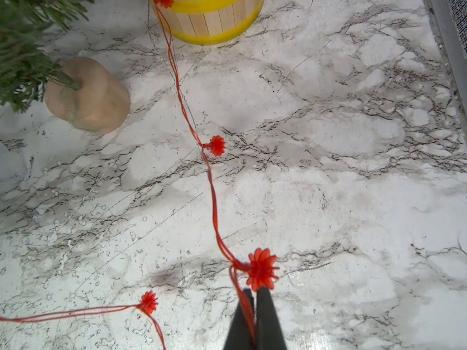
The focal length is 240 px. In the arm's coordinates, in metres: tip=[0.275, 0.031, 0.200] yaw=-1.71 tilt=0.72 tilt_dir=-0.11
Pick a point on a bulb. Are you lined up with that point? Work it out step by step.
Bulb: at (262, 267)
Where the gripper would land, going straight down: (259, 258)
Error right in the picture ≈ 0.002 m
Error up in the picture ≈ 0.013 m, ignoring height (the point only appears below the landing spot because of the viewpoint)
Picture right, in the arm's axes = (cos(yaw), sin(yaw)) = (cos(-1.71), sin(-1.71)) = (-0.139, -0.990)
Picture up, in the arm's axes = (-sin(yaw), cos(yaw)) = (0.990, -0.139)
Move = error right * picture right + error up * picture up = 0.002 * (-0.139, -0.990) + 0.013 * (0.990, -0.139) = (0.013, -0.004) m
Target = tip + move = (0.275, 0.031) + (0.013, -0.004) = (0.288, 0.027) m
Length of the move = sqrt(0.013^2 + (-0.004)^2) = 0.014 m
Lined up (within 0.02 m)? 0.014 < 0.02, so yes
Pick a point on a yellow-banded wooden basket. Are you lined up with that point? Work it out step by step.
Yellow-banded wooden basket: at (214, 14)
Where the gripper would land, going straight down: (259, 258)
Error right in the picture ≈ -0.056 m
Error up in the picture ≈ 0.260 m
Picture right, in the arm's axes = (cos(yaw), sin(yaw)) = (cos(-1.71), sin(-1.71)) = (-0.139, -0.990)
Picture up, in the arm's axes = (-sin(yaw), cos(yaw)) = (0.990, -0.139)
Move = error right * picture right + error up * picture up = -0.056 * (-0.139, -0.990) + 0.260 * (0.990, -0.139) = (0.265, 0.019) m
Target = tip + move = (0.275, 0.031) + (0.265, 0.019) = (0.540, 0.050) m
Length of the move = sqrt(0.265^2 + 0.019^2) = 0.266 m
Lined up (within 0.02 m)? 0.266 >= 0.02, so no
